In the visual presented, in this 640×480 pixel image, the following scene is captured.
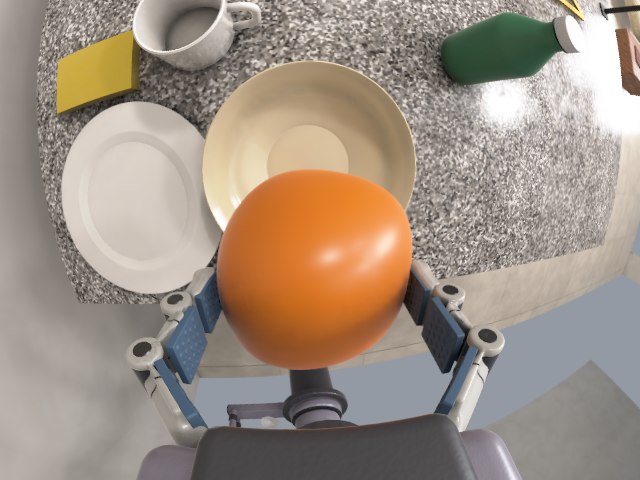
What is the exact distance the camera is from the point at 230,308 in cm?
11.0

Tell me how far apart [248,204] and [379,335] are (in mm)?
94

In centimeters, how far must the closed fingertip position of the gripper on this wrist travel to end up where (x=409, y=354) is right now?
203.9

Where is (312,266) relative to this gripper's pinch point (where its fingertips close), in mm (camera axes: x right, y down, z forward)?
(1, -15, -40)

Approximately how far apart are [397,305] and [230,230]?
3.49 inches

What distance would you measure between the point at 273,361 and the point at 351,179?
0.099 meters

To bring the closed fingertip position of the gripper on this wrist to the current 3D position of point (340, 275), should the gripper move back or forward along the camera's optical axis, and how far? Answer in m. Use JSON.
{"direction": "back", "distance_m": 0.039}

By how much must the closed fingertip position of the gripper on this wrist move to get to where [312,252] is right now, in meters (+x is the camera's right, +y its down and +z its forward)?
(0.001, -0.020, -0.039)

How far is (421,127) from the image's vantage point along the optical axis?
14.34 inches

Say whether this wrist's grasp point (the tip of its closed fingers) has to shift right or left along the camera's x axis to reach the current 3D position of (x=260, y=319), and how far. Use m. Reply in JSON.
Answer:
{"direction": "left", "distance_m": 0.020}

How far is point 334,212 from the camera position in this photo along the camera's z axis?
4.28 inches

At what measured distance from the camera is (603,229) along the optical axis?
54.6 cm

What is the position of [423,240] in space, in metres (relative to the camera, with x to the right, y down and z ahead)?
(0.174, 0.001, 0.435)

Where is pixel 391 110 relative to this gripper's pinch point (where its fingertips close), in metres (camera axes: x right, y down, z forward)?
(0.091, -0.182, 0.158)

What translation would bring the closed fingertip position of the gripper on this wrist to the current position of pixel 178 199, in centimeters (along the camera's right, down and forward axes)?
(-19.6, -8.2, 20.7)

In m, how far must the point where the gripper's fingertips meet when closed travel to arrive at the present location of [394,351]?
1.935

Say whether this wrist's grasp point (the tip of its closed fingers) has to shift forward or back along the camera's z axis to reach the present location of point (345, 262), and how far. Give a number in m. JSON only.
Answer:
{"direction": "back", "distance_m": 0.038}

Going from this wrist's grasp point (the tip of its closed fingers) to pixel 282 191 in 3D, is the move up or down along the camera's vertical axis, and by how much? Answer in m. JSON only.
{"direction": "up", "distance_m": 0.047}

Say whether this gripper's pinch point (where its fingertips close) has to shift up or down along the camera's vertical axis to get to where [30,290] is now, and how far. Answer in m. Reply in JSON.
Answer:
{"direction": "down", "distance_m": 0.109}

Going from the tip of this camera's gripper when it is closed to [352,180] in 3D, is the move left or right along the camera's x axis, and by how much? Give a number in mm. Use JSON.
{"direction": "right", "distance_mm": 20}
